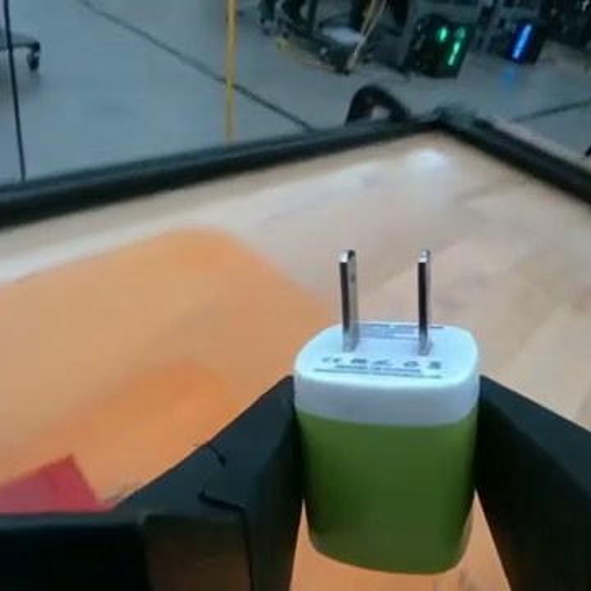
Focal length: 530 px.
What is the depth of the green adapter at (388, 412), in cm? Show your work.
Physical size ≈ 2.9 cm
Endpoints: (296, 410), (477, 414)
Size in pixels = sqrt((477 - 296)^2 + (414 - 410)^2) = 181 px
Distance = focal length * physical size / size in pixels = 530 * 2.9 / 181 = 8.5 cm
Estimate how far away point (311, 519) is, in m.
0.091
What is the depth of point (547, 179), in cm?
59.6
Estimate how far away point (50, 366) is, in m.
0.235
